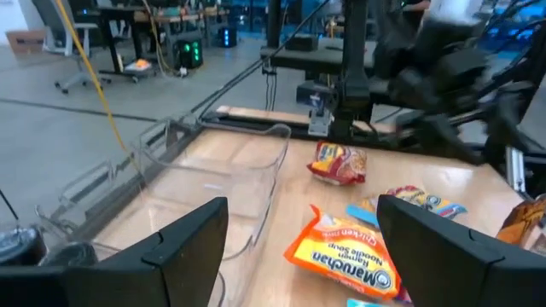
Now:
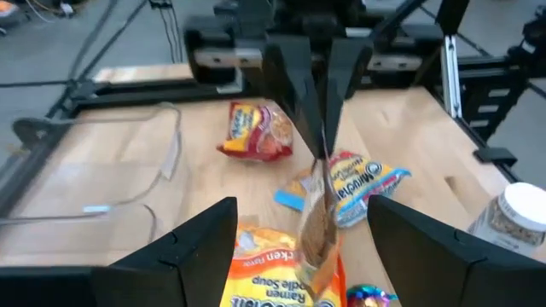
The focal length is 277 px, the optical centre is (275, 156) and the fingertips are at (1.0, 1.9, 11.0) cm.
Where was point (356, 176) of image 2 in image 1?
[417, 203]
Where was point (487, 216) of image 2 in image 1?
[531, 246]
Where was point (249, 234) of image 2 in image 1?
[330, 215]
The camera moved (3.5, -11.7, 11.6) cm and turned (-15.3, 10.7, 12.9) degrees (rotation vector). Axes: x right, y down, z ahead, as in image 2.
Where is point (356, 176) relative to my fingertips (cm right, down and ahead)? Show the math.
In image 1: (417, 203)
Lens distortion: small
Without the rotation = (417, 203) rotated by (15.3, -10.7, -12.9) degrees = (356, 103)
Parallax in y = 103 − 176 = -73 px
Pixels from centre = 103 − 156 = -53 px
Depth = (focal length × move down − pixels from centre × move ahead) / parallax = (277 × (-11.7) − (-53) × 11.6) / (-73) = (-3240.9 − (-614.8)) / (-73) = -2626.1 / (-73) = 36.0 cm
Right of the camera = (x − centre x) × depth / focal length = (356 − 275) × 36.0 / 277 = 10.5 cm
Down from the camera = (y − centre y) × depth / focal length = (176 − 156) × 36.0 / 277 = 2.6 cm
From the fingertips = (right, down, depth) − fingertips = (10.5, 2.6, 36.0) − (1.0, 1.9, 11.0) = (9.5, 0.7, 25.0) cm
Would the fingertips close on that exact spot? no
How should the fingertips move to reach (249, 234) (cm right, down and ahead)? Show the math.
In image 1: (330, 215)
Lens distortion: small
Without the rotation = (330, 215) rotated by (15.3, -10.7, -12.9) degrees = (280, 133)
Parallax in y = 133 − 234 = -101 px
Pixels from centre = 133 − 156 = -23 px
Depth = (focal length × move down − pixels from centre × move ahead) / parallax = (277 × (-11.7) − (-23) × 11.6) / (-101) = (-3240.9 − (-266.8)) / (-101) = -2974.1 / (-101) = 29.4 cm
Right of the camera = (x − centre x) × depth / focal length = (249 − 275) × 29.4 / 277 = -2.8 cm
Down from the camera = (y − centre y) × depth / focal length = (234 − 156) × 29.4 / 277 = 8.3 cm
From the fingertips = (right, down, depth) − fingertips = (-2.8, 8.3, 29.4) − (1.0, 1.9, 11.0) = (-3.8, 6.4, 18.4) cm
Would the fingertips close on that exact spot? no
